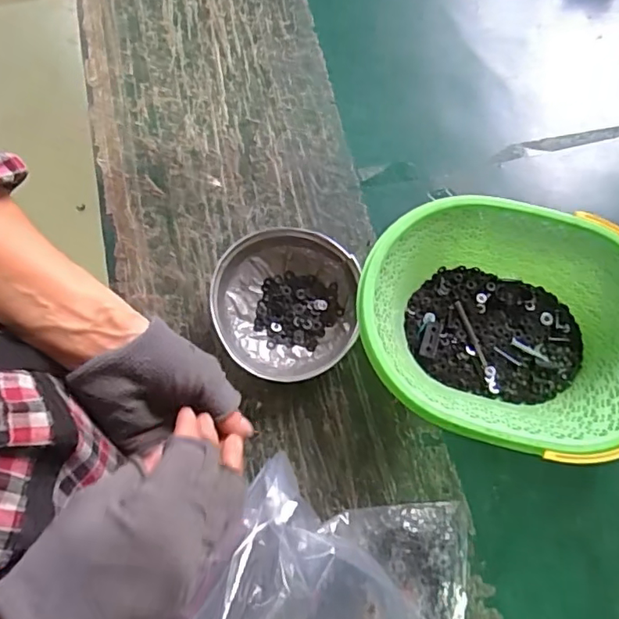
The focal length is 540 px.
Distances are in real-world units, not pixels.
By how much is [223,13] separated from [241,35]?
0.040m

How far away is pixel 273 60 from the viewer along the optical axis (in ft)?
2.026

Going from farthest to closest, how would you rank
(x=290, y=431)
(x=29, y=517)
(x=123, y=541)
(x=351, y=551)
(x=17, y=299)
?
(x=290, y=431), (x=351, y=551), (x=17, y=299), (x=29, y=517), (x=123, y=541)

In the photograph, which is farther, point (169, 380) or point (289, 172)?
point (289, 172)

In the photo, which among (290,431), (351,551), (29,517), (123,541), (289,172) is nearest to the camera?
(123,541)

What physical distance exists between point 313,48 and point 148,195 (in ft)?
0.845

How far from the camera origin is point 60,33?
1.574 meters

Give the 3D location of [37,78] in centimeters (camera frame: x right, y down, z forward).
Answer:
(-83.1, -70.9, 165.2)

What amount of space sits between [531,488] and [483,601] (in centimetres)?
10.3

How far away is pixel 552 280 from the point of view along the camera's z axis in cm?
51.9

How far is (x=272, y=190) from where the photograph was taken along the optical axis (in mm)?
575

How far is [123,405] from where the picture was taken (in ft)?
1.209

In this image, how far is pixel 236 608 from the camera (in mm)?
343

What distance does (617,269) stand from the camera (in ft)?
1.542

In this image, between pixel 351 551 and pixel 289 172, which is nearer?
pixel 351 551

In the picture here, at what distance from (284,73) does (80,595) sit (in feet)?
1.760

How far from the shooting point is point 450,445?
50.7cm

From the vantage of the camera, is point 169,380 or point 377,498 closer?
point 169,380

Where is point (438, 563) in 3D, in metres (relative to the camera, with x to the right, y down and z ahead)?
(0.109, 0.214, 0.471)

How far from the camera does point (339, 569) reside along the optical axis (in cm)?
48.4

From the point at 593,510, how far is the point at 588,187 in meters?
0.321

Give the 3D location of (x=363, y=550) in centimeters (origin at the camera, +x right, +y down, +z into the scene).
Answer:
(4.5, 20.0, 46.7)

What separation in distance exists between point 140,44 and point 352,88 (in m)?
0.255
